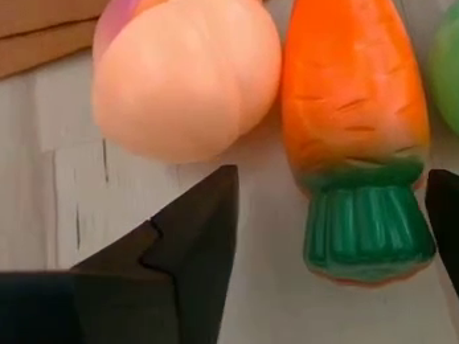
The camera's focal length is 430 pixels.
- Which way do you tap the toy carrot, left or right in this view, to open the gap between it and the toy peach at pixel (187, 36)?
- right
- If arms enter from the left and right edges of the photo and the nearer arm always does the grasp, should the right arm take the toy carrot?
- yes
